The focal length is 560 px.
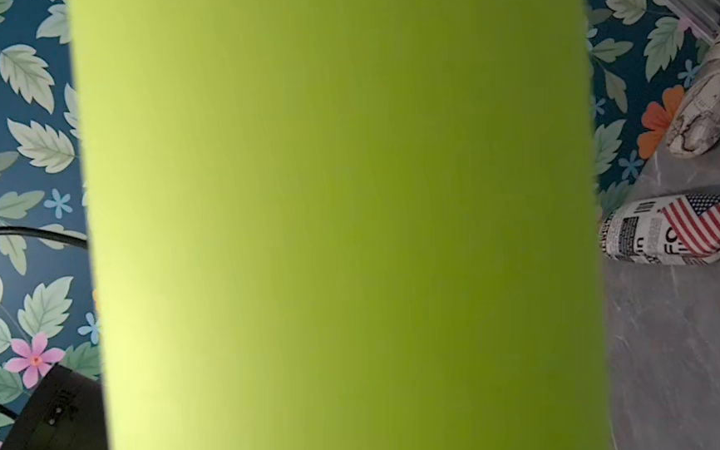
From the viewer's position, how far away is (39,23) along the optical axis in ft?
1.993

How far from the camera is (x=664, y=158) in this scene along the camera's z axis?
665 millimetres

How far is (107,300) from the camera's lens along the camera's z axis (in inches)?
2.47

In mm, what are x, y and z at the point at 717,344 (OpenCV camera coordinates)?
(310, 98, 479)

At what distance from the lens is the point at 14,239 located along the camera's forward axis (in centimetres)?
63.2

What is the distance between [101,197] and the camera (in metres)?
0.062

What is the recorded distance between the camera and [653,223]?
56.9cm

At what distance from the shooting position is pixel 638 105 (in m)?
0.753

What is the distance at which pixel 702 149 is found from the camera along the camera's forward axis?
59.2cm

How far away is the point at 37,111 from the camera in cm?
61.9
